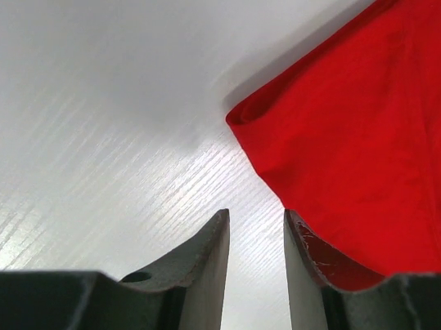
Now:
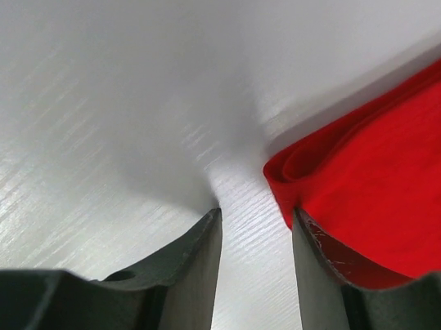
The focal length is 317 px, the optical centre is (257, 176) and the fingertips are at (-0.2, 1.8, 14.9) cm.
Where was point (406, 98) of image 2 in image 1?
[338, 46]
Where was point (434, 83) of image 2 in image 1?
[361, 30]
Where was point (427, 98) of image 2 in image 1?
[357, 44]
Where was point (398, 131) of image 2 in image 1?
[339, 77]
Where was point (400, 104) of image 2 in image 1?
[334, 51]
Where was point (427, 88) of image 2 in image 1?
[355, 35]
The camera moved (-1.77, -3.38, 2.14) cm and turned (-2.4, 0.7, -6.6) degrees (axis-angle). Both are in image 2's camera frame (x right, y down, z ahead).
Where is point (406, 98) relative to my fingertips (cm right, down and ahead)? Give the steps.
Same point in image 1: (338, 46)
Lens distortion: small
Without the rotation = (338, 46) rotated by (2.4, -0.7, 6.6) degrees = (351, 41)
Shift in y = 41 − 98 = -57 px
Pixels from centre = 41 − 176 = -135 px
Depth = (focal length × move down − pixels from centre × move ahead) ÷ shift = (317 × (-3.38) − (-135) × 2.14) ÷ (-57) = (-1071.46 − (-288.9)) ÷ (-57) = -782.56 ÷ (-57) = 13.7 cm
Right of the camera = (x − centre x) × depth ÷ focal length = (406 − 257) × 13.7 ÷ 317 = 6.4 cm
Down from the camera = (y − centre y) × depth ÷ focal length = (98 − 176) × 13.7 ÷ 317 = -3.4 cm
Offset = (right, down, depth) − fingertips = (6.4, -3.4, 13.7) − (-0.2, 1.8, 14.9) = (6.6, -5.2, -1.2) cm
Is that point where the fingertips would close? no
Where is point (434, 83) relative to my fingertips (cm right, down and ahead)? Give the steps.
Same point in image 1: (361, 30)
Lens distortion: small
Without the rotation = (361, 30) rotated by (2.4, -0.7, 6.6) degrees = (376, 27)
Shift in x = 376 − 434 = -58 px
Pixels from centre = 376 − 257 = 119 px
Depth = (focal length × move right − pixels from centre × move ahead) ÷ shift = (317 × (-1.77) − 119 × 2.14) ÷ (-58) = (-561.09 − 254.66) ÷ (-58) = -815.75 ÷ (-58) = 14.1 cm
Right of the camera = (x − centre x) × depth ÷ focal length = (434 − 257) × 14.1 ÷ 317 = 7.9 cm
Down from the camera = (y − centre y) × depth ÷ focal length = (83 − 176) × 14.1 ÷ 317 = -4.1 cm
Offset = (right, down, depth) − fingertips = (7.9, -4.1, 14.1) − (-0.2, 1.8, 14.9) = (8.1, -5.9, -0.8) cm
Is that point where the fingertips would close? no
